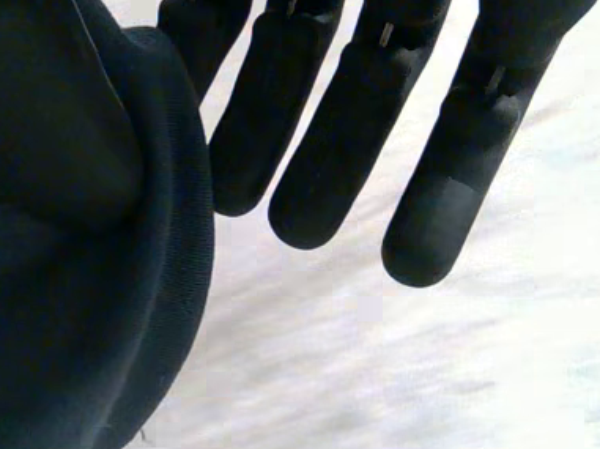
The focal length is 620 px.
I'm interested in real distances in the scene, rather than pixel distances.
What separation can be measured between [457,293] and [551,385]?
11.1 cm

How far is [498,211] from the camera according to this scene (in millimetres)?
644

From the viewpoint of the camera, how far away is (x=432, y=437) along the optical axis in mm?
532

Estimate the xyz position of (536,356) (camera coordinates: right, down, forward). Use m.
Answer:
(0.209, 0.119, 0.572)

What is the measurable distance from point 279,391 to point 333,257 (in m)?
0.14

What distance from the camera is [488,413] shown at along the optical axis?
54.5 cm

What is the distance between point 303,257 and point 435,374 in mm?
162

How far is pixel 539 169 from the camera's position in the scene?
2.187ft

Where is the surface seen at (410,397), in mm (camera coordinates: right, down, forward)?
(95, 152, 548)

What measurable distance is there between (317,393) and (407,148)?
27.7 cm

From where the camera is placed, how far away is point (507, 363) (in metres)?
0.57

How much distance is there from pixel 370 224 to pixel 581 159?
0.23m

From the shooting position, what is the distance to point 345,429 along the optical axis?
20.89 inches

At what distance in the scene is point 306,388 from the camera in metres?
0.55

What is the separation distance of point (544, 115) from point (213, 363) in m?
0.44

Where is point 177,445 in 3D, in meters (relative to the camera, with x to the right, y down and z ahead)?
(-0.105, 0.190, 0.514)

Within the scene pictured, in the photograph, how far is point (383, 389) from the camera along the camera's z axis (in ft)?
1.80

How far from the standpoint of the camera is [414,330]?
1.896 feet
